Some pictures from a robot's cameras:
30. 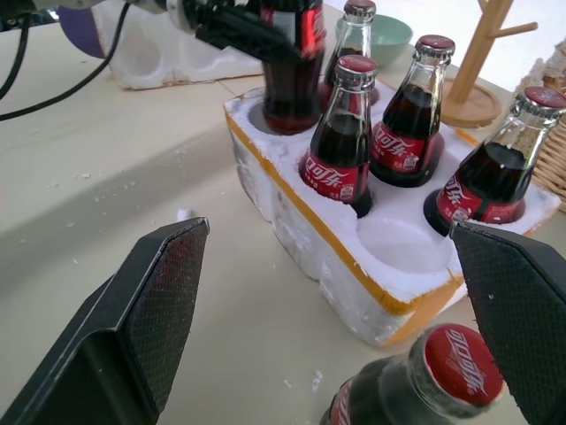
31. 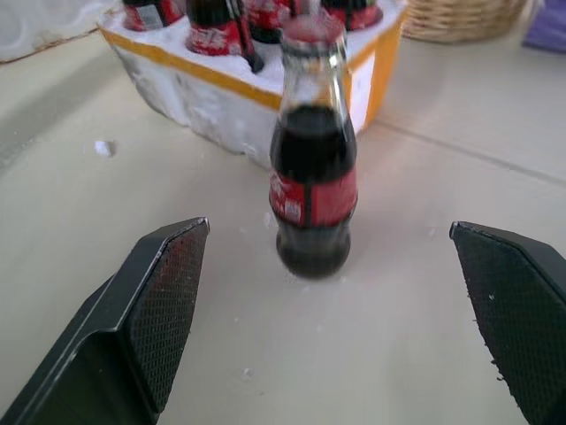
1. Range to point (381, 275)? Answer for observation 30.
The camera sees point (381, 275) at a depth of 214 millimetres.
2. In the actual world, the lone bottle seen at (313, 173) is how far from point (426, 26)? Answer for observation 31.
The segment joining the lone bottle seen at (313, 173) and point (426, 26) has a length of 356 millimetres.
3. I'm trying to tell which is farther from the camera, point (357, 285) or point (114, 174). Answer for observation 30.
Comparing point (357, 285) with point (114, 174), the object at greater depth is point (114, 174).
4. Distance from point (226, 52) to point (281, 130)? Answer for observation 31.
The distance separating point (281, 130) and point (226, 52) is roughly 136 millimetres.
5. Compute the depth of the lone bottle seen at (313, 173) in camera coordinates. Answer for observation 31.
The depth of the lone bottle seen at (313, 173) is 182 millimetres.
